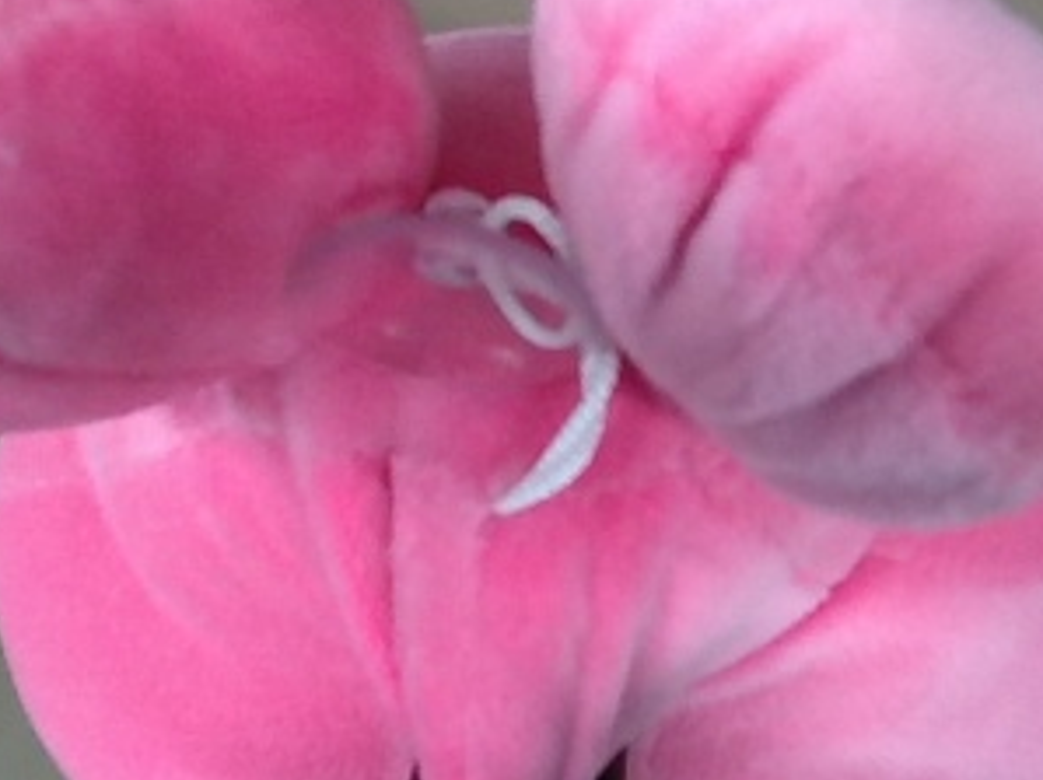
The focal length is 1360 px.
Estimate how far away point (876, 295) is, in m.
0.127
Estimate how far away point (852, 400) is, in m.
0.132
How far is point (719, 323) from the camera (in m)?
0.133
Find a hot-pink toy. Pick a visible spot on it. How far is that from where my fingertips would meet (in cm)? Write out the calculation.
Where the fingertips would meet: pixel (539, 778), depth ≈ 16.4 cm
Hot-pink toy: pixel (491, 410), depth ≈ 15.1 cm
Forward = object depth − fingertip depth = 15.1 − 16.4 = -1.3 cm
Right of the fingertips ≈ -0.4 cm
Down from the fingertips ≈ -4.6 cm
Straight-line distance = √(forward² + right² + down²) = √((-1.3)² + (-0.4)² + (-4.6)²) = 4.8 cm
